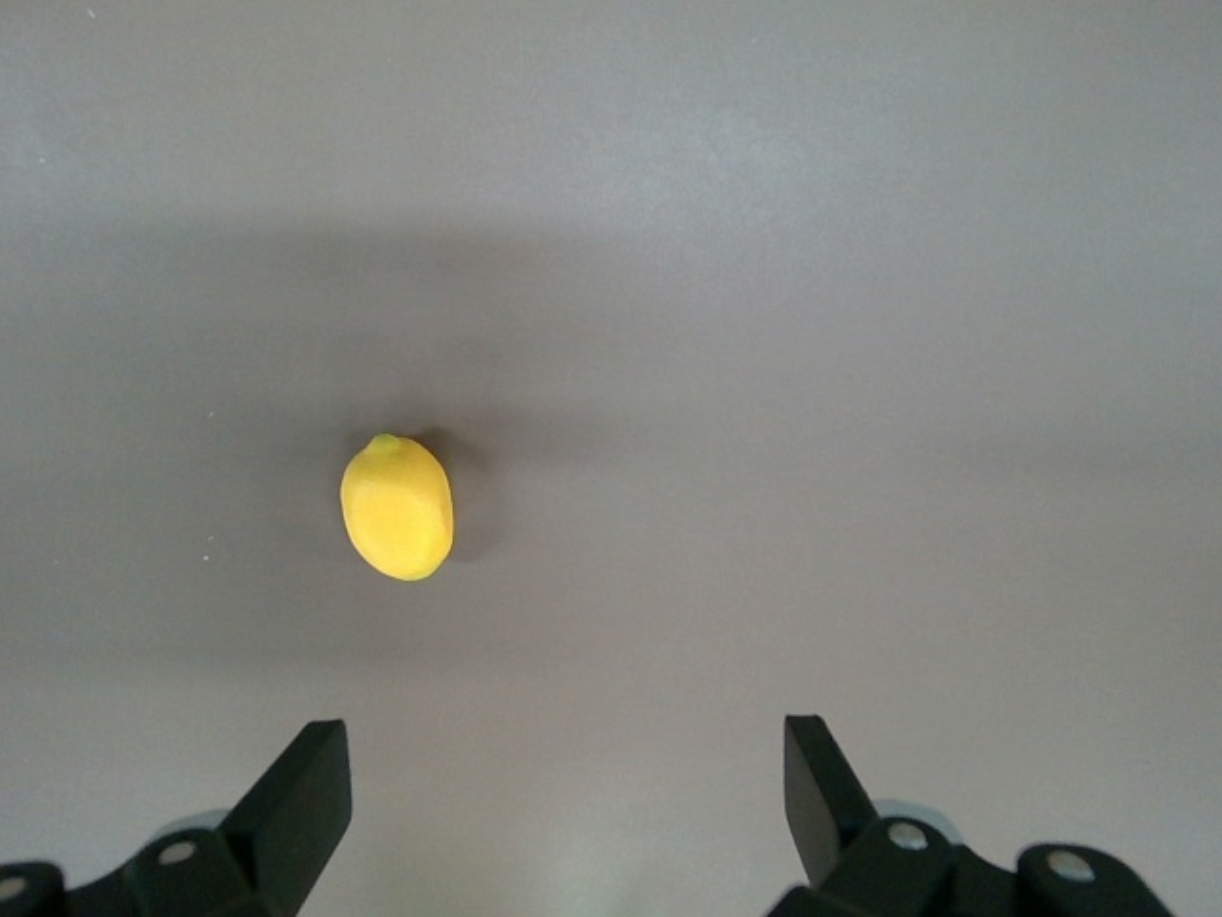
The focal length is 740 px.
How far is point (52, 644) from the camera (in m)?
0.494
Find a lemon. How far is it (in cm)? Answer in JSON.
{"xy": [396, 505], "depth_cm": 41.9}
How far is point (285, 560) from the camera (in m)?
0.483
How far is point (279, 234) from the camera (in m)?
0.417
